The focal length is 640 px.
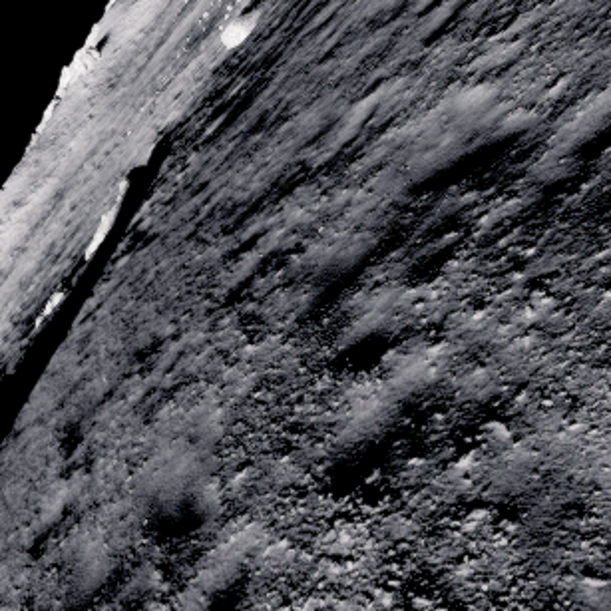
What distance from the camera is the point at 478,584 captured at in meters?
3.23

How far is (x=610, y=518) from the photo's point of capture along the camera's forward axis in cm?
293

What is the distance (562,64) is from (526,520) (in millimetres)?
3861

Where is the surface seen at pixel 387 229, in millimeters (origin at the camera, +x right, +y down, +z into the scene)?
(749, -742, 6055)

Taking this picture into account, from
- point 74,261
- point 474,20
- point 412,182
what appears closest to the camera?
point 412,182

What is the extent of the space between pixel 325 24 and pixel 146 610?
454 inches

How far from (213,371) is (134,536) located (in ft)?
6.11

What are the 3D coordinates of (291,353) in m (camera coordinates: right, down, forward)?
(-0.16, 0.42, 6.05)

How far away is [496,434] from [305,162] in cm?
615

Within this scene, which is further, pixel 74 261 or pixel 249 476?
pixel 74 261

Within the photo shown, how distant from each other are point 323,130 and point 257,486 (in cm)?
578

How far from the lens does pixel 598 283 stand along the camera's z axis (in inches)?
147

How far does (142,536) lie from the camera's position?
6197mm

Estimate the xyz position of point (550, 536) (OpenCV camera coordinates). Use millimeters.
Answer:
(1099, 1033, 3087)

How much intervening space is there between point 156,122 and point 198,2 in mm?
22389

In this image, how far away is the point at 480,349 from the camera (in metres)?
4.15

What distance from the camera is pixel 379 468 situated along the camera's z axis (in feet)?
13.8

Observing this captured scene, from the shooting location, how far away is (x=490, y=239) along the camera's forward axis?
4.74 meters

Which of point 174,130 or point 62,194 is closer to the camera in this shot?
point 174,130

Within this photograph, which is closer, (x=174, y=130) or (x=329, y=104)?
(x=329, y=104)

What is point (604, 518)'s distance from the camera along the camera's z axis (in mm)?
2949

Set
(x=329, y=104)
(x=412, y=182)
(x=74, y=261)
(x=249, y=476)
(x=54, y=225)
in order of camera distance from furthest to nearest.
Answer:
(x=54, y=225), (x=74, y=261), (x=329, y=104), (x=412, y=182), (x=249, y=476)

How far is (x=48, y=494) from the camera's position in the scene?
9.22 m
